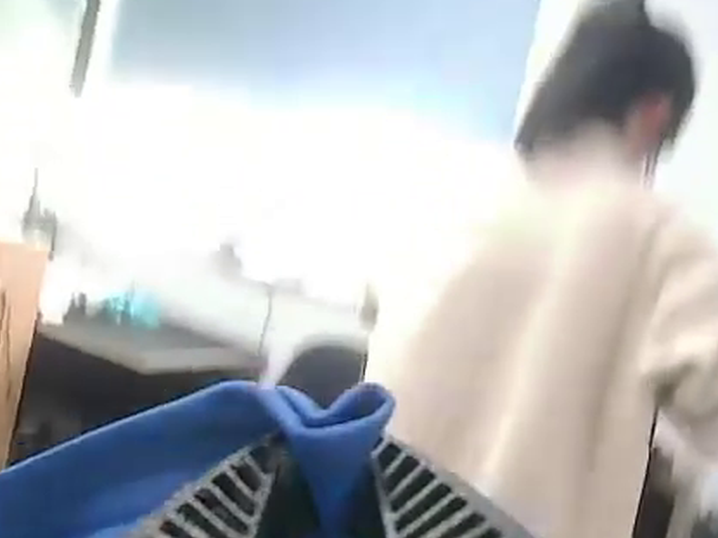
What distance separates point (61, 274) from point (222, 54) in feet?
2.694

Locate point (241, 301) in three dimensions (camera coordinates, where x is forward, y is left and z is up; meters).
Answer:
(2.363, 0.353, -0.099)

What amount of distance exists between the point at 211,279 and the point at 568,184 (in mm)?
1665

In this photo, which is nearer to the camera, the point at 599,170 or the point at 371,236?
the point at 599,170

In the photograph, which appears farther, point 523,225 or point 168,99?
point 168,99

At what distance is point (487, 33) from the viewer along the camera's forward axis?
215.7cm

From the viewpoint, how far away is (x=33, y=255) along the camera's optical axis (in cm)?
190.7

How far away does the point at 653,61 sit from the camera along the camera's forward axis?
35.95 inches

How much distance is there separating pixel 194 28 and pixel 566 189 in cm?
189.7

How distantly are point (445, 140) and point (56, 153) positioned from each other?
1.253 metres

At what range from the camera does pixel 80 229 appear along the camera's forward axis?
257.0 centimetres

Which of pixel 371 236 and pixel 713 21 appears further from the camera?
pixel 371 236

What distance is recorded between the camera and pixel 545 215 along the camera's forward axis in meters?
0.861

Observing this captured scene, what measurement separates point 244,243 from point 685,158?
1.243 meters

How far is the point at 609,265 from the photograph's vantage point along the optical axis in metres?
0.820

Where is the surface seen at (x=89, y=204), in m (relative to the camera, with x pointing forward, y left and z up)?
(2.567, 0.869, 0.205)

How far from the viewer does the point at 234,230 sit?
238.9 cm

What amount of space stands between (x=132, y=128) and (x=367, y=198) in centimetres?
83.8

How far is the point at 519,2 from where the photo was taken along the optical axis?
2129mm

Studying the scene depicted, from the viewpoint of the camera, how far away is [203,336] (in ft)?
7.051

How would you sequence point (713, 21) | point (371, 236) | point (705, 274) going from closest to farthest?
point (705, 274), point (713, 21), point (371, 236)

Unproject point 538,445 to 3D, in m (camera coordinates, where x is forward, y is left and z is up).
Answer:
(0.811, -0.188, -0.184)

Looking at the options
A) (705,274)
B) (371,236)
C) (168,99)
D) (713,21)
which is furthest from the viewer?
(168,99)
